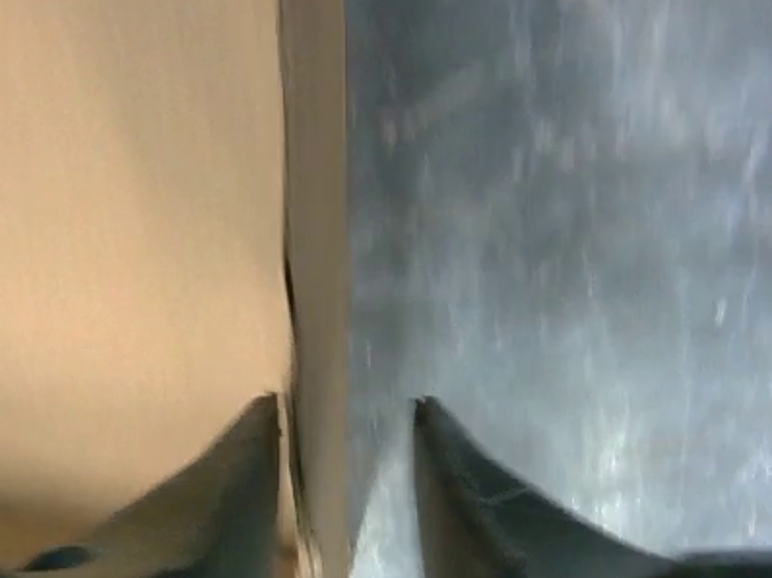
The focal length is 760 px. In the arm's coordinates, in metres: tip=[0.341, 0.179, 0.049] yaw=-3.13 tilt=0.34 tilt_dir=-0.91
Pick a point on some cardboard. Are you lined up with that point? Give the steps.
Cardboard: pixel (41, 115)
Going straight down, the gripper lands at: (377, 318)
Gap right in the image ≈ -0.071 m
Gap up in the image ≈ 0.046 m
Image right, in the arm's axes = (cos(yaw), sin(yaw)) = (cos(-3.13), sin(-3.13)) = (-1.000, -0.012)
Image up, in the arm's axes = (-sin(yaw), cos(yaw)) = (0.012, -1.000)
Move = gap right · image right + gap up · image up = -0.071 · (-1.000, -0.012) + 0.046 · (0.012, -1.000) = (0.072, -0.045) m
Goal = tip + move = (0.341, 0.179) + (0.072, -0.045) = (0.413, 0.134) m
Distance to move = √(0.072² + (-0.045)²) = 0.085 m
Lined up (within 0.02 m)? 0.085 ≥ 0.02, so no
